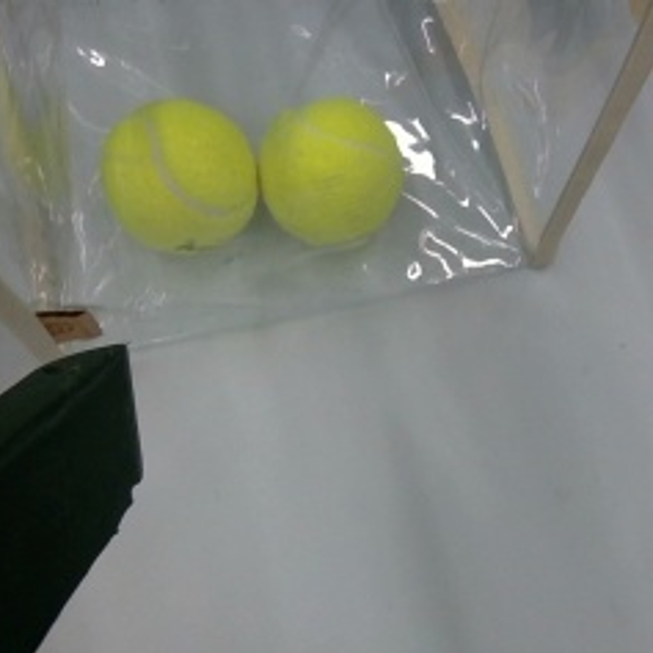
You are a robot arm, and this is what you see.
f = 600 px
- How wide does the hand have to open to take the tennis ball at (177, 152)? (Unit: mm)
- about 63mm
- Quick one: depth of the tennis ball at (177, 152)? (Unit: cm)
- about 24.2cm
